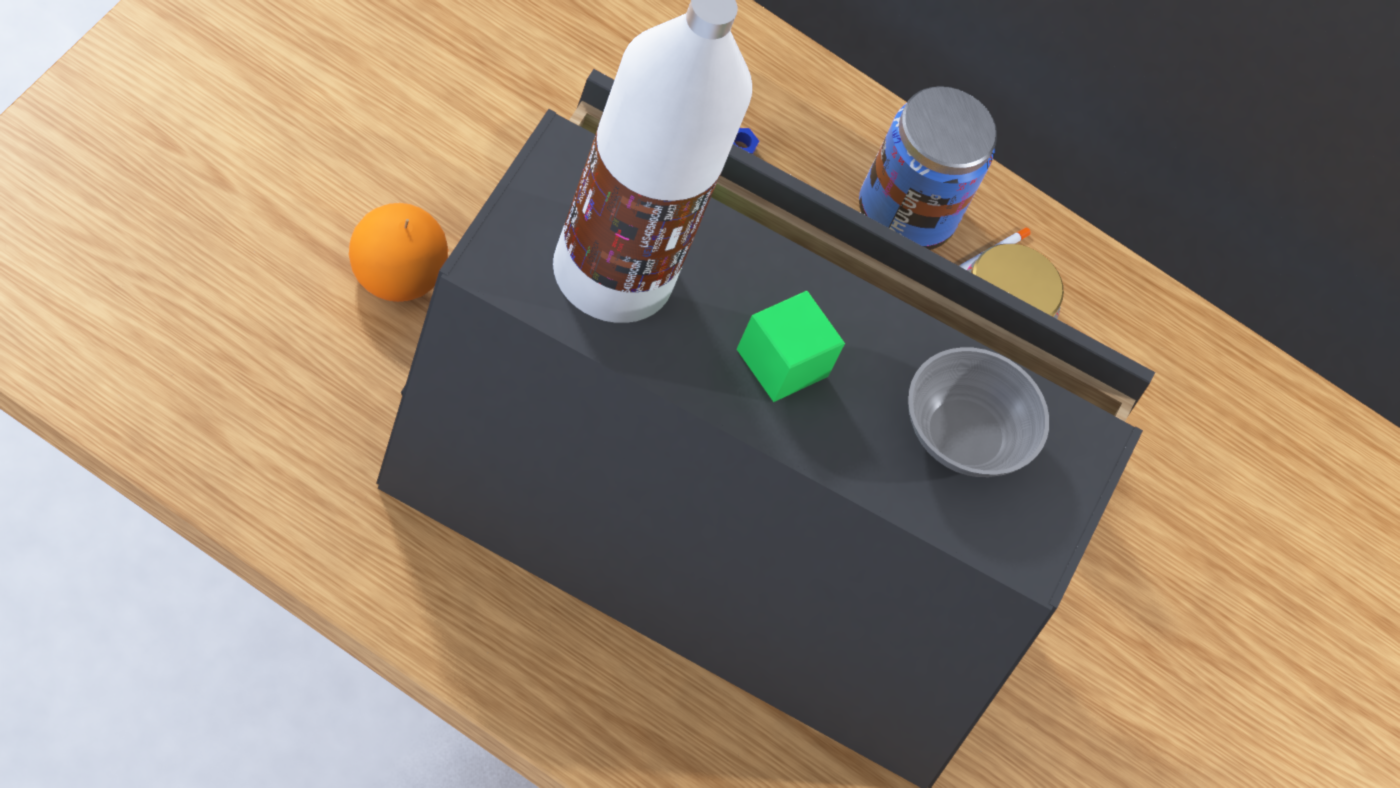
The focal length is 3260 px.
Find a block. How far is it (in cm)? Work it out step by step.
Pixel: (790, 346)
Edge pixels: (753, 371), (827, 319)
Size in the image = sqrt((827 - 753)^2 + (371 - 319)^2) = 90 px
True size ≈ 6.4 cm
Distance from the camera = focal length * true size / size in the image = 3260 * 6.4 / 90 = 231.8 cm
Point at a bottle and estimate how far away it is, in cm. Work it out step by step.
Pixel: (654, 164)
Edge pixels: (596, 135), (718, 177)
Size in the image = sqrt((718 - 596)^2 + (177 - 135)^2) = 129 px
True size ≈ 8.6 cm
Distance from the camera = focal length * true size / size in the image = 3260 * 8.6 / 129 = 217.3 cm
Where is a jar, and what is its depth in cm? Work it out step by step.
Pixel: (930, 165)
Edge pixels: (885, 138), (977, 187)
Size in the image = sqrt((977 - 885)^2 + (187 - 138)^2) = 104 px
True size ≈ 8.7 cm
Distance from the camera = focal length * true size / size in the image = 3260 * 8.7 / 104 = 272.7 cm
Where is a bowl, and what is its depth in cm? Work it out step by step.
Pixel: (978, 412)
Edge pixels: (909, 412), (1047, 412)
Size in the image = 1047 - 909 = 138 px
True size ≈ 9.8 cm
Distance from the camera = focal length * true size / size in the image = 3260 * 9.8 / 138 = 231.5 cm
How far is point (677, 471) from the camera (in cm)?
233.5
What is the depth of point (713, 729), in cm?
249.8
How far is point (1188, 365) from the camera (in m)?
2.78
